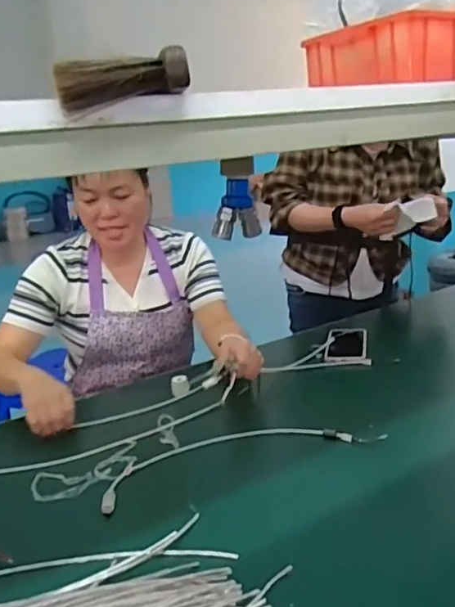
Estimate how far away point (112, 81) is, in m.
0.350
